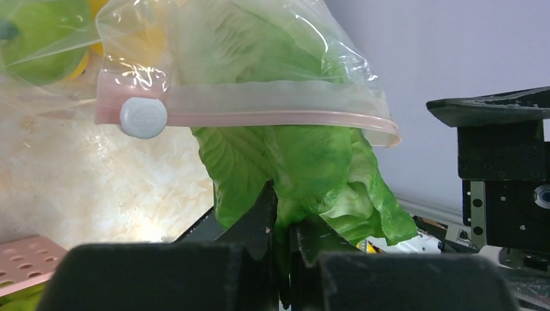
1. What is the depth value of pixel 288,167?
10.5 centimeters
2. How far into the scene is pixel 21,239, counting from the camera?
25.5 centimeters
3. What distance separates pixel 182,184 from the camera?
38.6 centimeters
